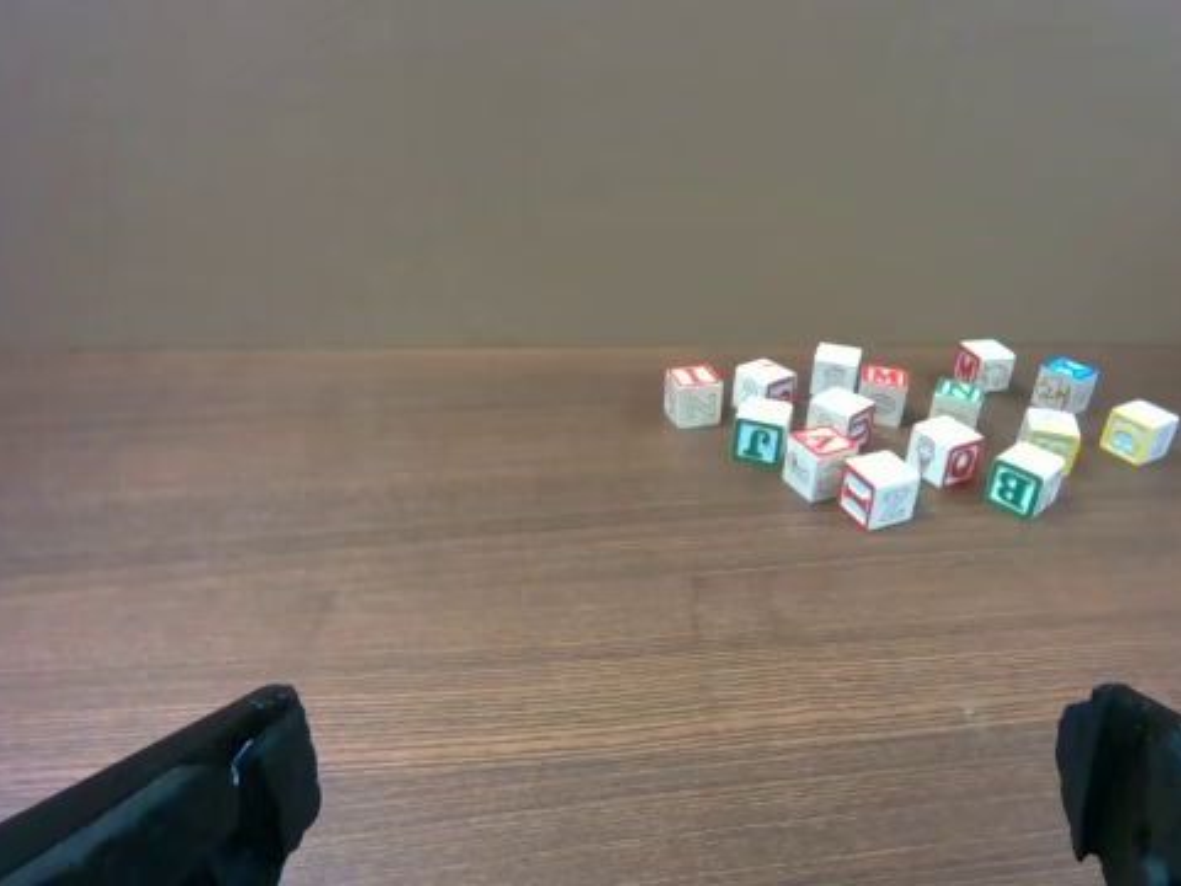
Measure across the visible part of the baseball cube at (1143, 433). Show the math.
True size ~ 4.1 cm
Opposite edges: (1109, 417), (1169, 446)
Apparent size = sqrt((1169 - 1109)**2 + (446 - 417)**2) = 67 px
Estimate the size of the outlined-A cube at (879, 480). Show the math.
True size ~ 4.4 cm
Opposite edges: (873, 528), (884, 450)
Apparent size = sqrt((884 - 873)**2 + (528 - 450)**2) = 79 px
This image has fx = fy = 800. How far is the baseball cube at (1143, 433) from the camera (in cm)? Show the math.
Depth = focal length * true size / apparent size = 800 * 4.1 / 67 = 49.0 cm
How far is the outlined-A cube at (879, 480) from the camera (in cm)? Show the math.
Depth = focal length * true size / apparent size = 800 * 4.4 / 79 = 44.6 cm
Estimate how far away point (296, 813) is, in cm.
9.2
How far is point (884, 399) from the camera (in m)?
0.532
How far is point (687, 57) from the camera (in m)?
0.535
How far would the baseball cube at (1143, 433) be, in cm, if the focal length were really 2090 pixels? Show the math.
Depth = focal length * true size / apparent size = 2090 * 4.1 / 67 = 127.9 cm
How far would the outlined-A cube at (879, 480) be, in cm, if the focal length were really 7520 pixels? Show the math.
Depth = focal length * true size / apparent size = 7520 * 4.4 / 79 = 418.8 cm
